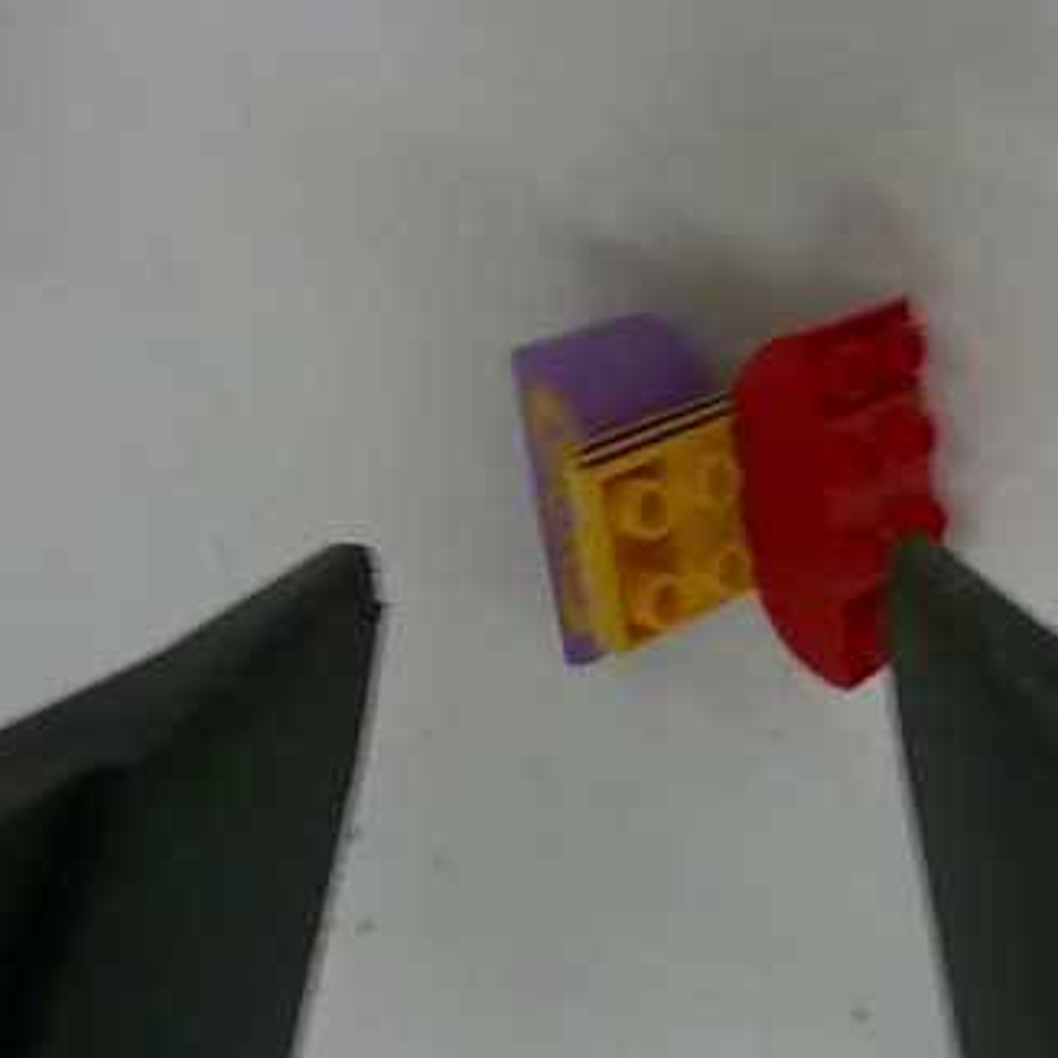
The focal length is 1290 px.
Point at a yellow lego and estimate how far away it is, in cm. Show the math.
Pixel: (655, 486)
Opposite edges: (646, 425), (680, 623)
Size in the image = √((680 − 646)² + (623 − 425)²) = 201 px
Physical size ≈ 3.4 cm
Depth = focal length × physical size / size in the image = 1290 × 3.4 / 201 = 21.8 cm
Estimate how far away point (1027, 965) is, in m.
0.092
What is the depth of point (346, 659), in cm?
13.6
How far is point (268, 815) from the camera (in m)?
0.110
